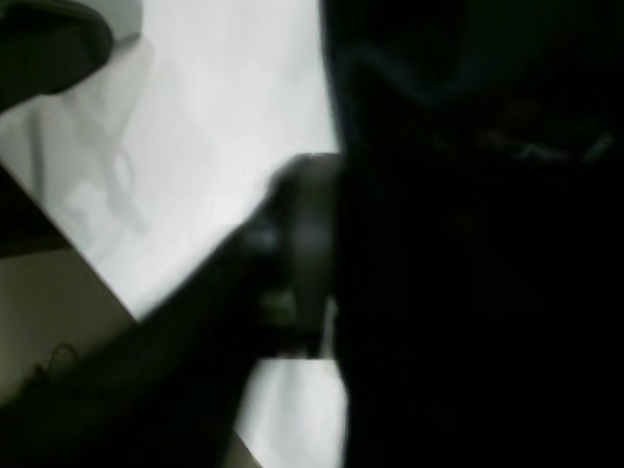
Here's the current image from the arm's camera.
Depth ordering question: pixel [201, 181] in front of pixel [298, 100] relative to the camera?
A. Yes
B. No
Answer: B. No
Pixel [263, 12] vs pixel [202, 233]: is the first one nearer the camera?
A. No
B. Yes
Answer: B. Yes
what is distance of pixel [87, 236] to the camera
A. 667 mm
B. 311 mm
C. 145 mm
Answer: B. 311 mm
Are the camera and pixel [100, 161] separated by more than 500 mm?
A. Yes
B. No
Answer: B. No
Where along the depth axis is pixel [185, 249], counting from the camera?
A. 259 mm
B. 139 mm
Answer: A. 259 mm
